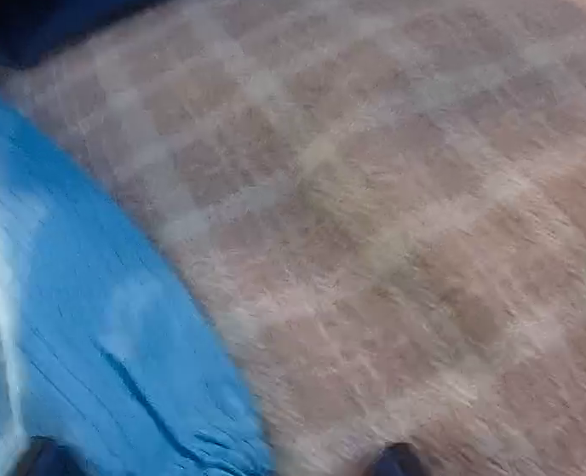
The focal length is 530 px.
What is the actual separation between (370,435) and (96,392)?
6.4 cm

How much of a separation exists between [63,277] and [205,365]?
4.7 centimetres

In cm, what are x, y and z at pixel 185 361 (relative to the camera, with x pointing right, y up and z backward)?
(-2.6, -3.0, -12.3)

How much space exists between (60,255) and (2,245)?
23 mm

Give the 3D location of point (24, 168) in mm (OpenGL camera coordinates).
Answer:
(-93, 27, -167)

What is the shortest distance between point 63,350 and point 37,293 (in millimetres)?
20

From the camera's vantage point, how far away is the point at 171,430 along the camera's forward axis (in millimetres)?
112

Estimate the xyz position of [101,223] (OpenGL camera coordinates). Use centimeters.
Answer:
(-5.5, 0.5, -14.7)

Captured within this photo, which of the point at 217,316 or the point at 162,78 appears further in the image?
the point at 162,78

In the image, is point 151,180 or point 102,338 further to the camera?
point 151,180

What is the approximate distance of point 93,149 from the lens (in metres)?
0.180

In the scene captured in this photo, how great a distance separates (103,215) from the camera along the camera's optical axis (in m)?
0.148

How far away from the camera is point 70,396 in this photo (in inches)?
4.43

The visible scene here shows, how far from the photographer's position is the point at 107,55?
21.0 cm

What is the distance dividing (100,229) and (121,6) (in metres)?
0.142

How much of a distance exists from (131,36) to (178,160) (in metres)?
0.088

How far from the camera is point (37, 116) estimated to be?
204 millimetres

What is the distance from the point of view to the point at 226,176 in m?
0.154

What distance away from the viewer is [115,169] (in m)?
0.170

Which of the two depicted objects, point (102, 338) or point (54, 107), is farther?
point (54, 107)

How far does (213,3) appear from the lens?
207 mm
